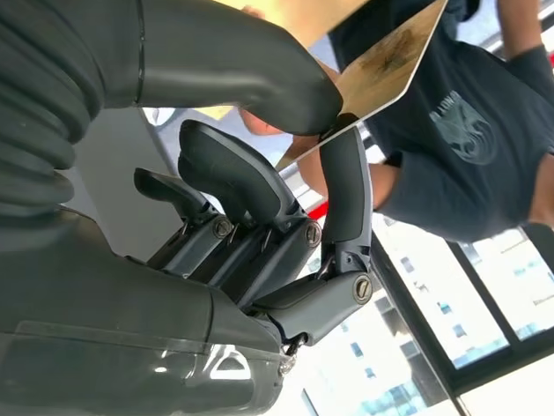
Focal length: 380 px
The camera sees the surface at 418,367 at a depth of 1.75 m.
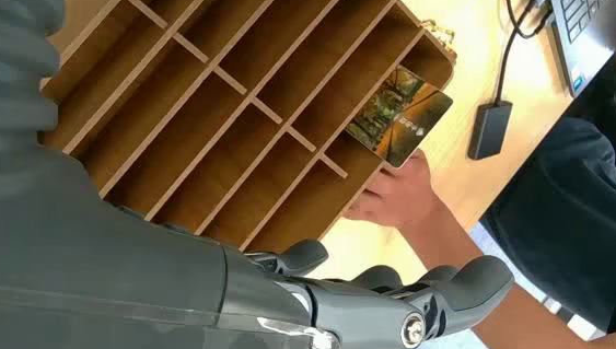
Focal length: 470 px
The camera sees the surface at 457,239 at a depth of 0.50 m.
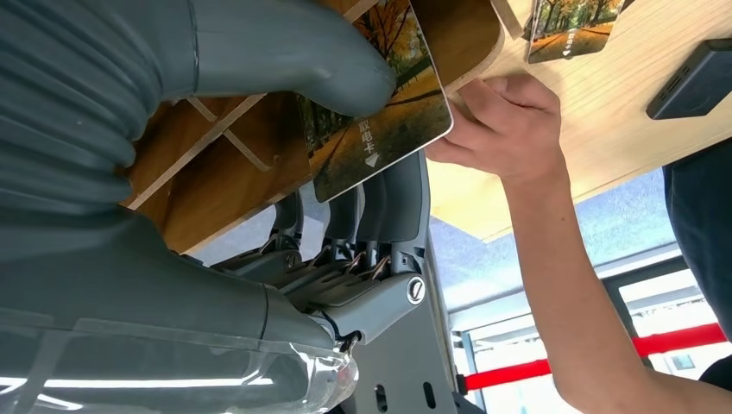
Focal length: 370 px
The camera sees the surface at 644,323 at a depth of 2.58 m.
